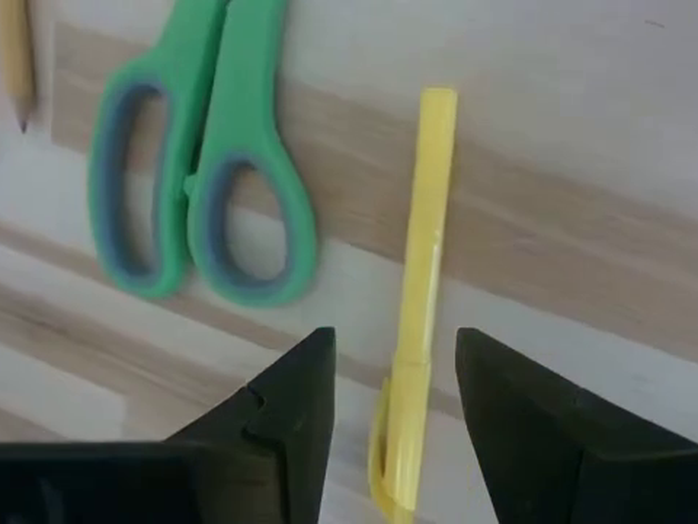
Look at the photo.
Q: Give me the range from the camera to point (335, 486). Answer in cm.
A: 17.4 centimeters
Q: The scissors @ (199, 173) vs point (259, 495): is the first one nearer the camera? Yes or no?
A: no
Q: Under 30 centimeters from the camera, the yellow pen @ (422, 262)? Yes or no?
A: yes
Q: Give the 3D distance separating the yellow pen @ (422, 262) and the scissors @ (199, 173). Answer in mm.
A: 69 millimeters
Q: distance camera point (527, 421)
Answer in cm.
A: 7.2 centimeters
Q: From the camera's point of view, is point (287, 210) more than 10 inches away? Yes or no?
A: no
